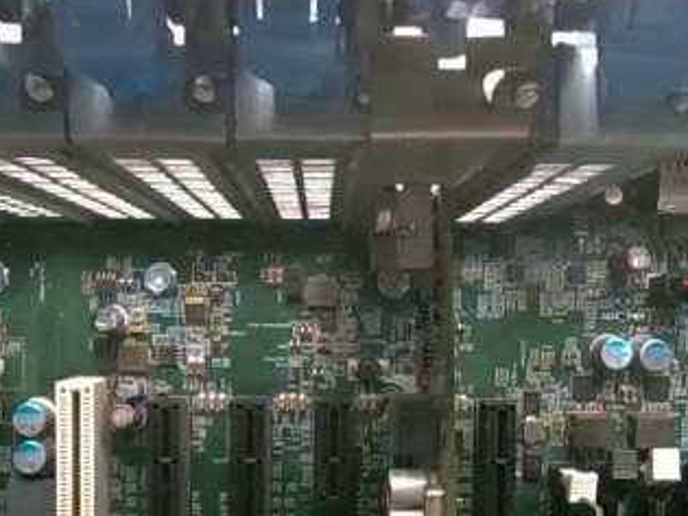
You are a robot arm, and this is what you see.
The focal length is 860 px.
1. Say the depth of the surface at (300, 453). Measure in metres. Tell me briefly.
0.215 metres or so.
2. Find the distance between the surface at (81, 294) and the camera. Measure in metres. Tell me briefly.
0.216 metres, roughly.
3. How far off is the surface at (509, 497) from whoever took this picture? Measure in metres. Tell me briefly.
Somewhere near 0.209 metres.
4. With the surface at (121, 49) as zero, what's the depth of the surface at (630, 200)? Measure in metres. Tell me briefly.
Looks like 0.114 metres.
